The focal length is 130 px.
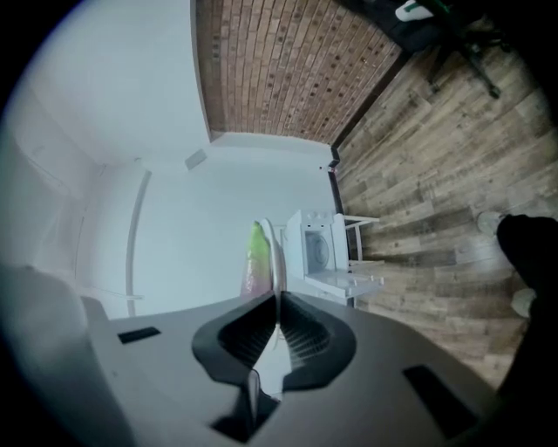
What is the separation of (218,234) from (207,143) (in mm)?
881

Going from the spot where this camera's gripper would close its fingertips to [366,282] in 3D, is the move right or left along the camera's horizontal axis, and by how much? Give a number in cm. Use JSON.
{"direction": "right", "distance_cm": 35.9}

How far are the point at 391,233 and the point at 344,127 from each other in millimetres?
1124

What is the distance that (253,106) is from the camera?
899 millimetres

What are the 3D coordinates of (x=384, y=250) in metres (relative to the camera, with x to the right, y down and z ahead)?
(0.816, 0.206, 0.848)

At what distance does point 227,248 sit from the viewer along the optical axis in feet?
3.33

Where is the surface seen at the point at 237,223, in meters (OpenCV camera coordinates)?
(-0.355, -0.004, 1.082)

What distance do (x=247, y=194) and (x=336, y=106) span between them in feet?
3.78

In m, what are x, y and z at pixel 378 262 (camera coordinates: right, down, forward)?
(0.754, 0.295, 0.838)

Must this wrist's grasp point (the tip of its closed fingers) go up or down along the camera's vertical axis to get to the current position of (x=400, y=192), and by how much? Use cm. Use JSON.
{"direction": "up", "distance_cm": 27.1}

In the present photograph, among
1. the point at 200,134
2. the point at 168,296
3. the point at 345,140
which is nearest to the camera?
the point at 168,296

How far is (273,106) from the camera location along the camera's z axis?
2.996 feet

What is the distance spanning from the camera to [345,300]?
1.09 m

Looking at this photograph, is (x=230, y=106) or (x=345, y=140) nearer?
(x=230, y=106)

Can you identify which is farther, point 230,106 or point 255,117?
point 255,117

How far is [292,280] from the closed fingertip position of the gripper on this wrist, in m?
1.04

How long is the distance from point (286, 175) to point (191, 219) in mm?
991

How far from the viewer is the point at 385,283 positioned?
803 mm

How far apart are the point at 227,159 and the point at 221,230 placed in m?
0.74

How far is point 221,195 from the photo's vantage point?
1112 millimetres

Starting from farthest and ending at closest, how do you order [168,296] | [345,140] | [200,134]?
[345,140]
[200,134]
[168,296]

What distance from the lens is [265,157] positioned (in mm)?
1266

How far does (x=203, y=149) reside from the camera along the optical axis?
3.509ft

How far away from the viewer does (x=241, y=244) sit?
1047mm

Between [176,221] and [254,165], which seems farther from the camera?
[254,165]

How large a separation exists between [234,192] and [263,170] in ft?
1.24

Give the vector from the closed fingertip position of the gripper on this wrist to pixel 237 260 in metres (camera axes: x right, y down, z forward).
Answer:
(-0.330, 0.245, 0.902)
